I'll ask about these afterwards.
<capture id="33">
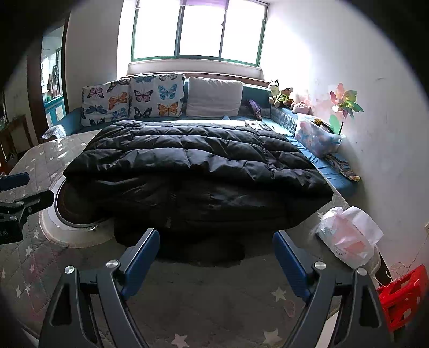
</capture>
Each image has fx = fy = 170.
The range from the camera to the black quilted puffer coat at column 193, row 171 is 20.8 cm.
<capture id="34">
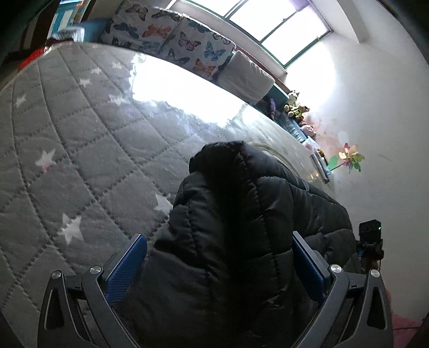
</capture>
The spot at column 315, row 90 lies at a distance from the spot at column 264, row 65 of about 87.6 cm.
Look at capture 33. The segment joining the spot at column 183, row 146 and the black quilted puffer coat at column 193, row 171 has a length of 6.1 cm.
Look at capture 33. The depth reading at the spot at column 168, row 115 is 155.4 cm.
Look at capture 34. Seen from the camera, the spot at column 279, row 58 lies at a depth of 198.8 cm.
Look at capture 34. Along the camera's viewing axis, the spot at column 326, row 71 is 158.2 cm out.
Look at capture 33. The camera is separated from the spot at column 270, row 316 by 13.3 cm.
